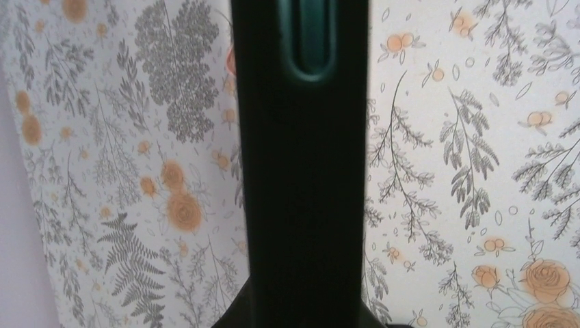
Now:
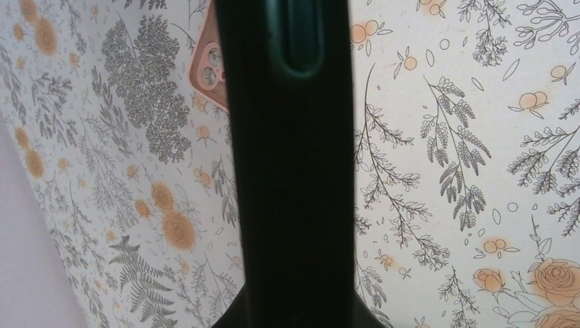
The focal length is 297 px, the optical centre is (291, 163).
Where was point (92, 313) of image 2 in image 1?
[65, 296]
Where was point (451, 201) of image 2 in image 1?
[460, 201]
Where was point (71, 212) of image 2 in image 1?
[64, 184]
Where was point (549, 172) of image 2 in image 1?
[547, 182]
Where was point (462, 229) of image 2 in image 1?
[467, 227]
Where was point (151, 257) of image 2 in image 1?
[148, 237]
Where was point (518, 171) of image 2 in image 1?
[520, 179]
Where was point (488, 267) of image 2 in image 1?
[486, 264]
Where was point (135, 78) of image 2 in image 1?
[165, 56]
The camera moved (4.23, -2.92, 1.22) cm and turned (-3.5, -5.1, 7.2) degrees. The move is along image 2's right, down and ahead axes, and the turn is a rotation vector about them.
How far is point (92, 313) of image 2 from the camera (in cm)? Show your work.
In image 1: (65, 296)
Lens distortion: small
Corrected for the turn = (65, 296) rotated by (3.5, 5.1, -7.2) degrees = (125, 291)
Disparity in x = 125 - 92 = 33 px
Pixels from centre = 125 - 291 = -166 px
Depth = (focal length * move right - pixels from centre * move ahead) / disparity = (297 * 4.23 - (-166) * 1.22) / 33 = (1256.31 - (-202.52)) / 33 = 1458.83 / 33 = 44.2 cm
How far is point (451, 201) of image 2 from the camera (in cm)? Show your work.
In image 1: (460, 201)
Lens distortion: small
Corrected for the turn = (460, 201) rotated by (3.5, 5.1, -7.2) degrees = (499, 160)
Disparity in x = 499 - 451 = 48 px
Pixels from centre = 499 - 291 = 208 px
Depth = (focal length * move right - pixels from centre * move ahead) / disparity = (297 * 4.23 - 208 * 1.22) / 48 = (1256.31 - 253.76) / 48 = 1002.55 / 48 = 20.9 cm
